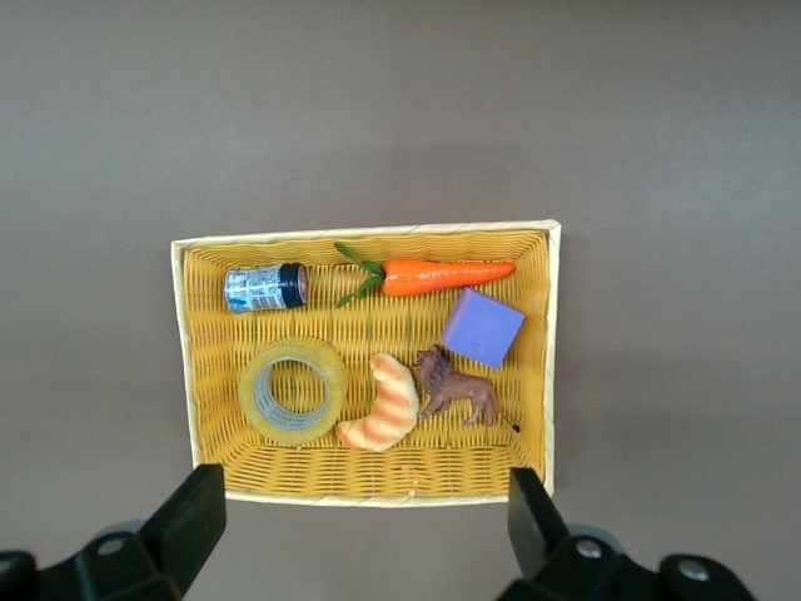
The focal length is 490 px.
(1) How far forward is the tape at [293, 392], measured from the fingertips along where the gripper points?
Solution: 39.9 cm
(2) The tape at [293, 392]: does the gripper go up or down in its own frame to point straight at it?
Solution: down
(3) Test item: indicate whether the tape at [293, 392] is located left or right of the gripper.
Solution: left
